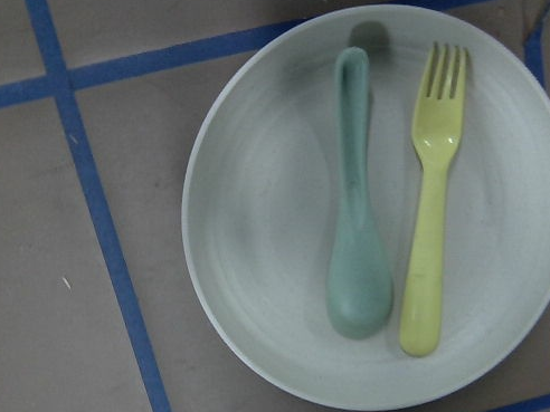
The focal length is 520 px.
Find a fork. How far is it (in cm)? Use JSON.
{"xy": [437, 128], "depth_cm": 25.3}
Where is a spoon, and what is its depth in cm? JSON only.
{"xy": [360, 294], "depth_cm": 26.5}
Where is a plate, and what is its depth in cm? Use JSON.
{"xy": [261, 188], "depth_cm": 24.8}
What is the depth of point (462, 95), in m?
0.250
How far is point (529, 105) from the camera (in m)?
0.254
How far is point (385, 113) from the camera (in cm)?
24.8
